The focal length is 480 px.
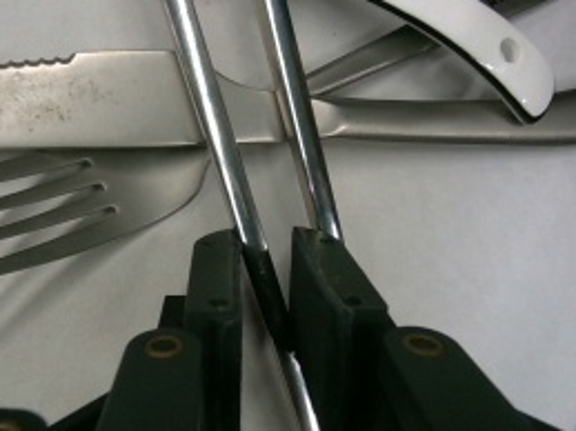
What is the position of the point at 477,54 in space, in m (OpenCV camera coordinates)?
(0.045, -0.039, 0.124)

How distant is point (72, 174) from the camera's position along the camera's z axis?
0.101 m

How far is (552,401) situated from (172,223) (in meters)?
0.112

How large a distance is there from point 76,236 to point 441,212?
0.307ft

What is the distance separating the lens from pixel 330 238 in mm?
94

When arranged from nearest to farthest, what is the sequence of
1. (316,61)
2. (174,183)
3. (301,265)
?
(301,265) < (174,183) < (316,61)

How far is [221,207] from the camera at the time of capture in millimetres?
114

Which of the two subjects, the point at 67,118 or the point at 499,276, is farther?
the point at 499,276

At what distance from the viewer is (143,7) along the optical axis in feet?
0.382

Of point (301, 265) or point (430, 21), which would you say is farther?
point (430, 21)

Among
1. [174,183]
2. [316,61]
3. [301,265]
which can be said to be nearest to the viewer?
[301,265]

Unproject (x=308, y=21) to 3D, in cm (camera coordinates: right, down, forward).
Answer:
(0.5, -5.2, 13.2)

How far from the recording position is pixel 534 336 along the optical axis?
0.139 metres

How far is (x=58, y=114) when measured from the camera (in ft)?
0.310

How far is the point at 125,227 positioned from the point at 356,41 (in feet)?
0.263

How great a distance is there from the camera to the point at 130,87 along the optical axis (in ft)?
0.329

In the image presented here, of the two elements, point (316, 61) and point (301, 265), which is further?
point (316, 61)

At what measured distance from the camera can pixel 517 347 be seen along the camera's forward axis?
0.446ft

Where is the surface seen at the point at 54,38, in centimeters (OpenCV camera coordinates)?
(-5.4, -4.1, 10.7)

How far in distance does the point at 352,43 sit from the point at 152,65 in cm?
5.8

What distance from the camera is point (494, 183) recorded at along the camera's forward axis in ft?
0.471

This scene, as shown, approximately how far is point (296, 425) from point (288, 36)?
0.088 meters

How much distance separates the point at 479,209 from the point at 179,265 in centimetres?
8.4
